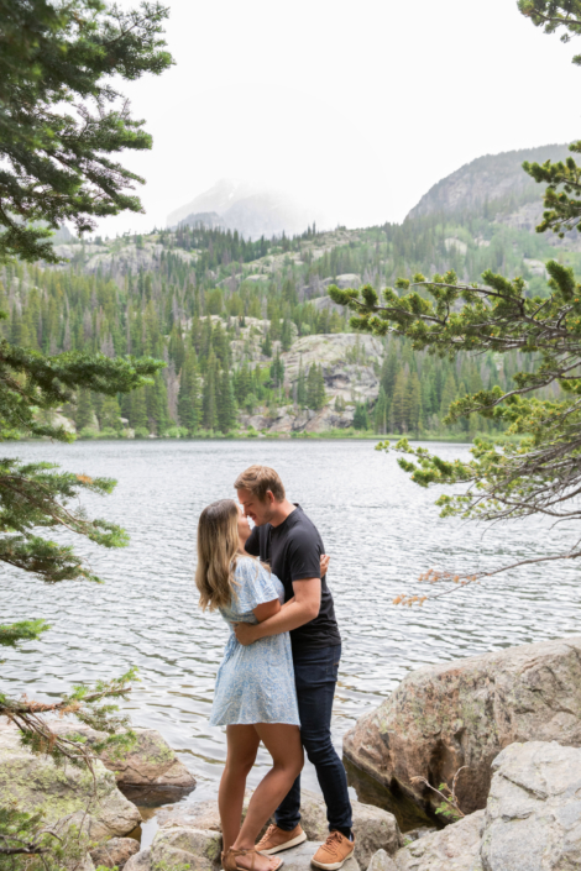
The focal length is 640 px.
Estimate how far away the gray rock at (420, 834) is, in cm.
663.7
